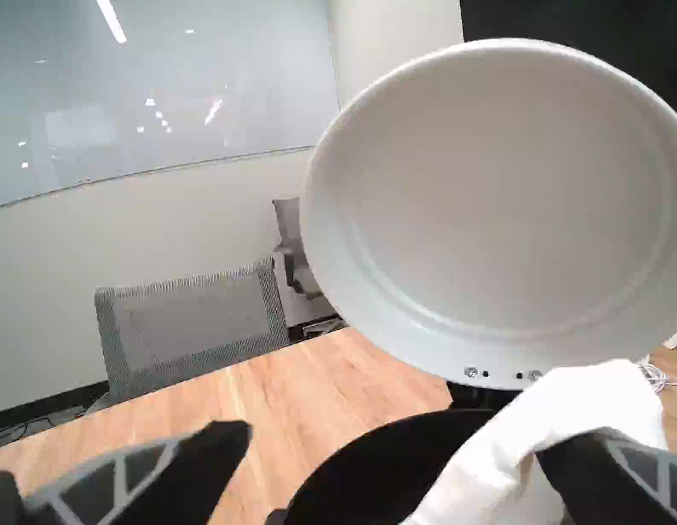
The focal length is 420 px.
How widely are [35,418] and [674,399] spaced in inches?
119.64

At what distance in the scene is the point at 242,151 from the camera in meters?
2.495

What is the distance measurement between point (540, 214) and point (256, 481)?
497mm

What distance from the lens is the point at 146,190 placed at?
2362 mm

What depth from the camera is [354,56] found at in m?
2.285

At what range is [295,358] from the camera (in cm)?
86.2

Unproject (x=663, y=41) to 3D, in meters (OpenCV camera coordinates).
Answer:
(0.609, -0.444, 0.678)

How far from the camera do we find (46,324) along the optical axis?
2282 mm

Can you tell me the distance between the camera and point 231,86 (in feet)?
7.958

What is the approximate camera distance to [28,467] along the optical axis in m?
0.619

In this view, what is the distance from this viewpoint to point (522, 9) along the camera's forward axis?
39.54 inches

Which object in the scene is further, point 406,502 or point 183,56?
point 183,56

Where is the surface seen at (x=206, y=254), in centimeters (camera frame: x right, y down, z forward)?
(-78.1, -5.5, 251.3)

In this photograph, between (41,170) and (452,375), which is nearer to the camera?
(452,375)

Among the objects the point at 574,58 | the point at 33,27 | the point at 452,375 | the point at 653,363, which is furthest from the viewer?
the point at 33,27

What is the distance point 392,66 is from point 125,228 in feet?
5.390

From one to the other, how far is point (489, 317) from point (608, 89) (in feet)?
0.462
